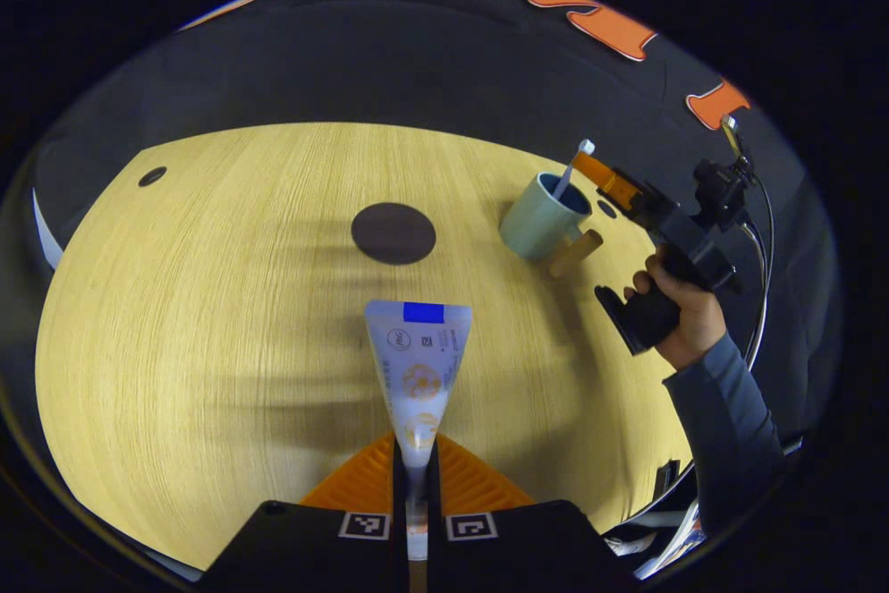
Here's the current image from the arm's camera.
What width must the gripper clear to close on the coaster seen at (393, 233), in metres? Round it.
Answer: roughly 0.10 metres
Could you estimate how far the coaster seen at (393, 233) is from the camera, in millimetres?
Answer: 325 millimetres.
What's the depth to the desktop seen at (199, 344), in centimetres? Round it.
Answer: 22 centimetres, roughly.
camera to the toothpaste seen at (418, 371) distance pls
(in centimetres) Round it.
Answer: I'd estimate 12 centimetres.
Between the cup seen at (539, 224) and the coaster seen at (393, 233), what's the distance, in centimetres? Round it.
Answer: I'd say 17 centimetres.
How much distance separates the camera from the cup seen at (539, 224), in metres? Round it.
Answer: Depth: 0.30 metres.
